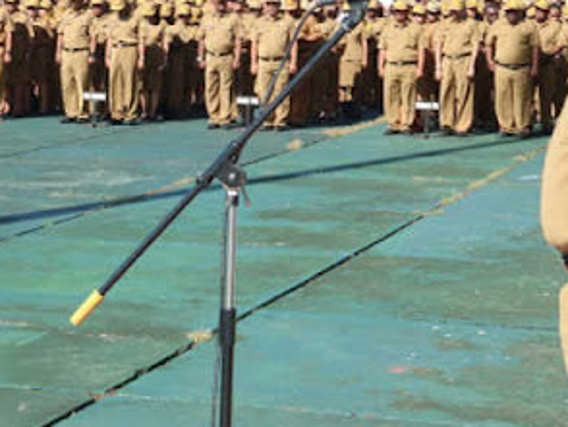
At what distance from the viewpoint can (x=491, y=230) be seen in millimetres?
12567

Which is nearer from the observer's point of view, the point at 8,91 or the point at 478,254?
the point at 478,254

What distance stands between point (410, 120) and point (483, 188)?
483 cm

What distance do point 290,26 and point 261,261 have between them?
30.6ft

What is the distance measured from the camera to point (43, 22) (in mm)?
22126

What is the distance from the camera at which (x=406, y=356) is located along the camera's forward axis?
8.28 meters

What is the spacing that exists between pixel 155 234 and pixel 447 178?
12.5 meters

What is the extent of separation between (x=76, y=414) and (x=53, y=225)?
551 cm

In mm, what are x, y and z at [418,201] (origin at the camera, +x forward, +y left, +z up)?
(14178, -1126, 99)

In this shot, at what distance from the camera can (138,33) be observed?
67.1 ft

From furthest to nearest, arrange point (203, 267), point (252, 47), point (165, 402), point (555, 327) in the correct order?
point (252, 47) > point (203, 267) > point (555, 327) > point (165, 402)

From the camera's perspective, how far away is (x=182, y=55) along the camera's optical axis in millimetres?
21798

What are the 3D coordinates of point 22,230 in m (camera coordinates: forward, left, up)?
(12.10, 1.91, -0.13)

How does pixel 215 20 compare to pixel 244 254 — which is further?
pixel 215 20

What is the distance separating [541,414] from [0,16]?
1486cm

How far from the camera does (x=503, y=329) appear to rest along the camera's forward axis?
29.5ft

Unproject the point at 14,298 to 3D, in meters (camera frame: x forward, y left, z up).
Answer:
(9.57, 1.55, -0.49)

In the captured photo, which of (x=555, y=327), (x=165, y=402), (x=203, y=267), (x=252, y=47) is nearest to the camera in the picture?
(x=165, y=402)

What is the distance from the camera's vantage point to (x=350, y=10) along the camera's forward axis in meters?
3.65

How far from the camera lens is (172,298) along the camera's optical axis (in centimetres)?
970

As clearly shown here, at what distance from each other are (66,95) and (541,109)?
19.3 ft

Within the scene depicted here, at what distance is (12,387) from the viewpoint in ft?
24.4

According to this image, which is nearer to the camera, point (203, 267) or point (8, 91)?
point (203, 267)
